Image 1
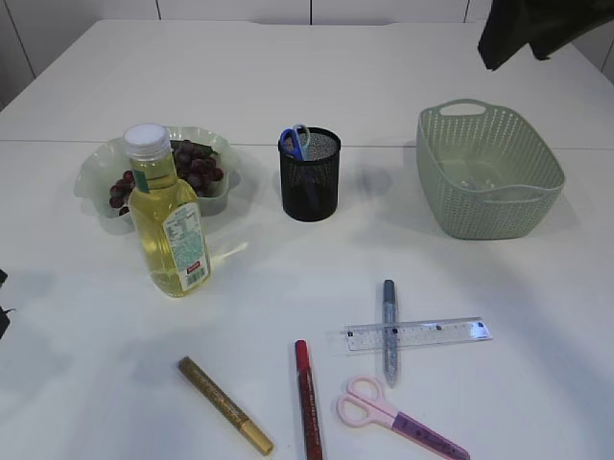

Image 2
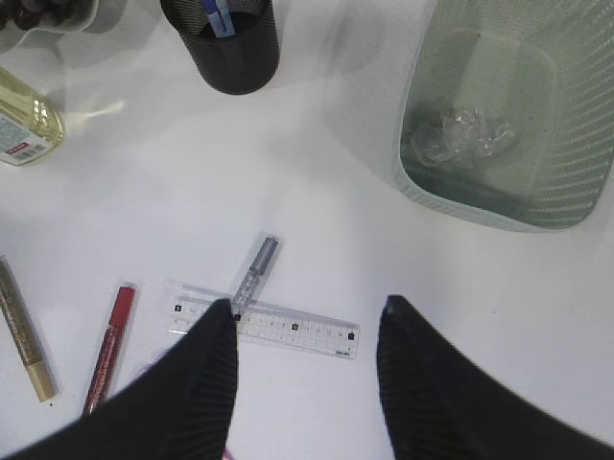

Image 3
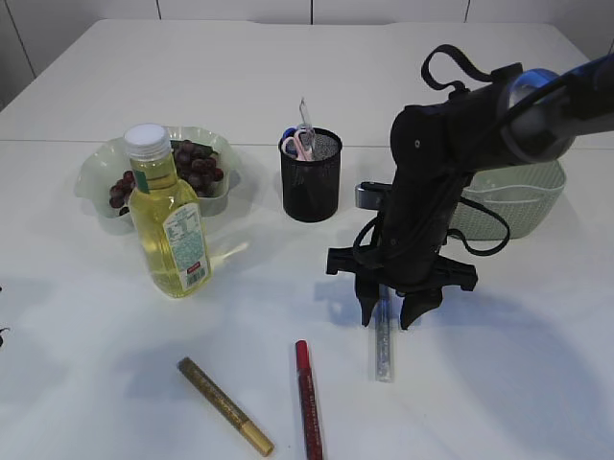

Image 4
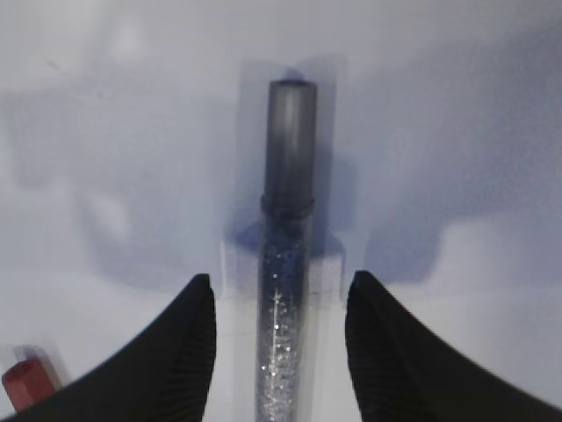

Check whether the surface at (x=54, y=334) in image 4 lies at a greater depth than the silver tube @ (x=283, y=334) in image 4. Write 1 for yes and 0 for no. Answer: 1
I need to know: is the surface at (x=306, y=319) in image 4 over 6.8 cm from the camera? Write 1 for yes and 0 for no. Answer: 1
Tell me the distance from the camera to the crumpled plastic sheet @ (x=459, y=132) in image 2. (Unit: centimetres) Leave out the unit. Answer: 40.6
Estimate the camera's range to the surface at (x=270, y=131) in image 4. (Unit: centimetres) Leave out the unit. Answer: 11.0
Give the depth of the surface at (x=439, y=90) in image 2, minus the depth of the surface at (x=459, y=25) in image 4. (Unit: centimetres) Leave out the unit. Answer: 34.1
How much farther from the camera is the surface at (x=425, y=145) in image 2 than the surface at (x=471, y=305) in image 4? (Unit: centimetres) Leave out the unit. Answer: 29.2
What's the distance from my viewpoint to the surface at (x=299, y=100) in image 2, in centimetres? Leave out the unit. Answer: 44.7
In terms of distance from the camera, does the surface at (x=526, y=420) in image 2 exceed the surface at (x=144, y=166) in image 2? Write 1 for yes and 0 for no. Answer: 0
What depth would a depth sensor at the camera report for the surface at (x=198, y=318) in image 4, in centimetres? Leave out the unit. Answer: 9.5
